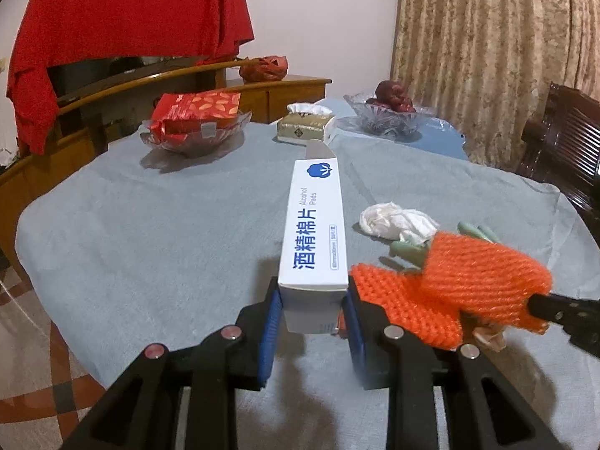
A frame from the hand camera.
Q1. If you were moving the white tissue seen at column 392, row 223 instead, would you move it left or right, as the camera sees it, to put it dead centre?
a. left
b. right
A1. a

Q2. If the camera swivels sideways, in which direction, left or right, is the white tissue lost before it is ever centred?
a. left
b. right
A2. a

